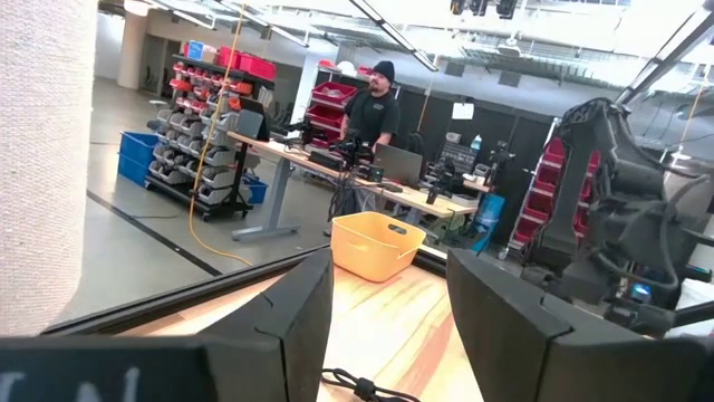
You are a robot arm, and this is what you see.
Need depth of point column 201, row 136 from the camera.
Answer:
About 116.9 in from the camera.
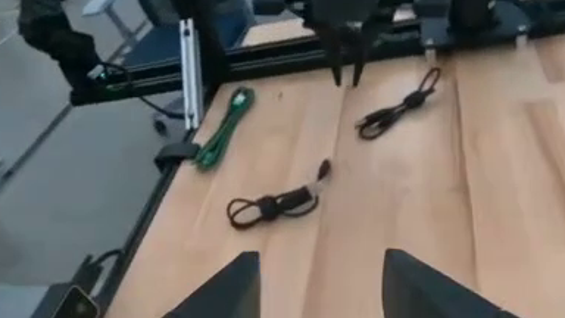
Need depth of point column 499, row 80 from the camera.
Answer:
About 22.0 in from the camera.
